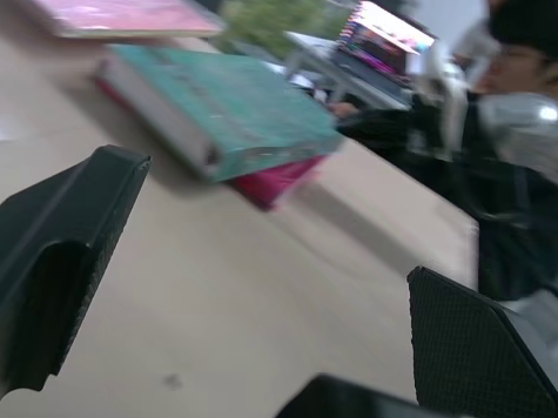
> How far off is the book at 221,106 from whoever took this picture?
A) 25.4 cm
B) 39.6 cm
B
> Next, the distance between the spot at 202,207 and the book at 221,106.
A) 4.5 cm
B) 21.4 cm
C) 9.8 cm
C
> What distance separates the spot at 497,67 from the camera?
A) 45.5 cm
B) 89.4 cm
B
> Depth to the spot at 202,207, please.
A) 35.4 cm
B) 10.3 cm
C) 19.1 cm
A
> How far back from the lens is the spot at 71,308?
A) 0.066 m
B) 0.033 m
A
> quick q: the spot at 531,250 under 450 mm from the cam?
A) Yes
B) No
B
